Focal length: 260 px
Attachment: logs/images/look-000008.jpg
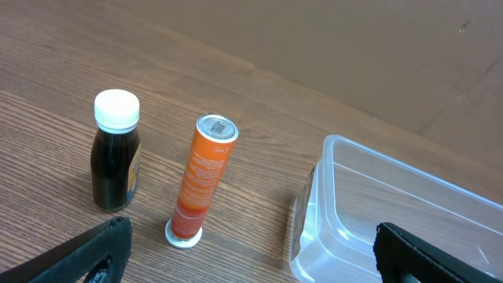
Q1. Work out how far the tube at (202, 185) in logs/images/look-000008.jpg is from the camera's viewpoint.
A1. 17.9 centimetres

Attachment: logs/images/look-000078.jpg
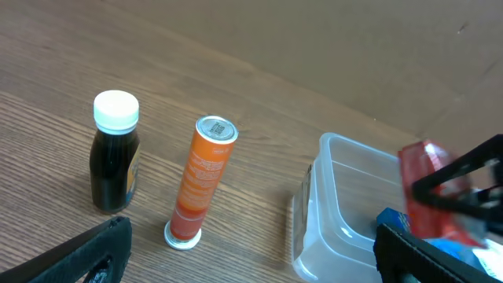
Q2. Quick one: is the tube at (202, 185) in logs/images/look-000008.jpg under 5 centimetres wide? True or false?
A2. true

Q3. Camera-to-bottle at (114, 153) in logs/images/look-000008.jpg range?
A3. 19.0 centimetres

